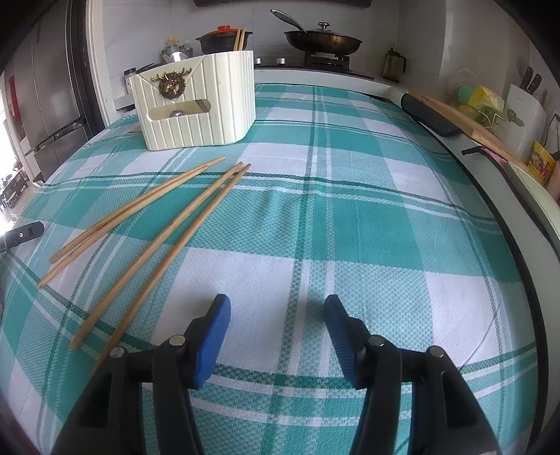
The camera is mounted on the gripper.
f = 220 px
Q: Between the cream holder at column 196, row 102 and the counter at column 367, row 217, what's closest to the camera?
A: The counter
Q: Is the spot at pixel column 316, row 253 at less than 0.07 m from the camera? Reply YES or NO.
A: NO
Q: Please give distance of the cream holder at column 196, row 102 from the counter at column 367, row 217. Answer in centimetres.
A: Approximately 23.5 cm
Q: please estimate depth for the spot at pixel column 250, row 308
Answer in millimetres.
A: Approximately 123 mm
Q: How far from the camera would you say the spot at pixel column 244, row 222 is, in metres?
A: Approximately 0.167 m
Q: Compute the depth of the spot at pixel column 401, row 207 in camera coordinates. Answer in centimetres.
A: Approximately 18.1 cm
